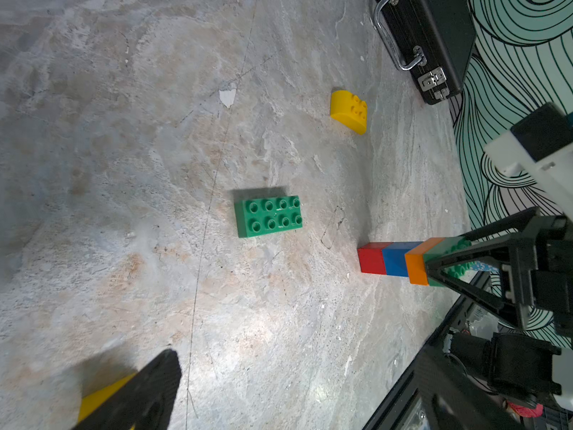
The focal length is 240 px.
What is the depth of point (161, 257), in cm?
18.9
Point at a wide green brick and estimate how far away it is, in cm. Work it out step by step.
Position in the image: (262, 215)
Edge pixels: (236, 220), (300, 211)
Size in pixels = √((300 - 236)² + (220 - 211)²) = 65 px
Actual size ≈ 6.6 cm
Depth = focal length · actual size / size in pixels = 240 · 6.6 / 65 = 24.4 cm
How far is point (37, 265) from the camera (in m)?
0.148
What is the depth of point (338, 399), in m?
0.291
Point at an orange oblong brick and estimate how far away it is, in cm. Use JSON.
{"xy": [415, 256], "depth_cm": 26.1}
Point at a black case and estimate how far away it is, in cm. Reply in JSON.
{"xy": [432, 24], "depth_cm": 39.5}
